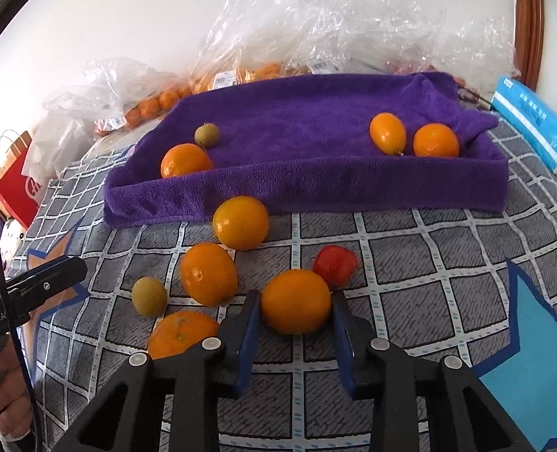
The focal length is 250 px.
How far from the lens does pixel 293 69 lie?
0.311 m

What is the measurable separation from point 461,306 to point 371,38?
0.345m

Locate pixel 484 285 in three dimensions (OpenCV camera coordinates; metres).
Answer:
(0.121, 0.035, 0.105)

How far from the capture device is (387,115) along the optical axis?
0.605ft

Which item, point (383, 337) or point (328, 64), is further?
point (328, 64)

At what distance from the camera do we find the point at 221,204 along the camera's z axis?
15.2 centimetres

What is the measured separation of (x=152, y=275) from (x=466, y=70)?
529 millimetres

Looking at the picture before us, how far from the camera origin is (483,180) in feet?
0.419

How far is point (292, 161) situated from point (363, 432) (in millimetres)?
149

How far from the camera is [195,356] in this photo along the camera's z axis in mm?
69

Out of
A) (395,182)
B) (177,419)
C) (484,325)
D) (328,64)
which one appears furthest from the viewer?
(328,64)

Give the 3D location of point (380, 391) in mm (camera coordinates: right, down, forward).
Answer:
(30, 50, 58)

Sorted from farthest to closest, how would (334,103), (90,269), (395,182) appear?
(334,103), (90,269), (395,182)

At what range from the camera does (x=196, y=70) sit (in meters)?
0.363

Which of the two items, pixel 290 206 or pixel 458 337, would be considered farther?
pixel 290 206

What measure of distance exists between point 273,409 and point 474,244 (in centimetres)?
15.5

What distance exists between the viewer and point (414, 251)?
13.2 centimetres

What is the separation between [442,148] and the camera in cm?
15.3

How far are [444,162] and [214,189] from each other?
0.503ft

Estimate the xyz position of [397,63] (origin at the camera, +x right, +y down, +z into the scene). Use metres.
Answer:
(0.168, -0.243, 0.275)

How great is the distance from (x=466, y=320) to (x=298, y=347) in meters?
0.092

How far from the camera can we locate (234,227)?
0.141 metres

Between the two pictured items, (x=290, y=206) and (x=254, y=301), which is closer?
(x=254, y=301)
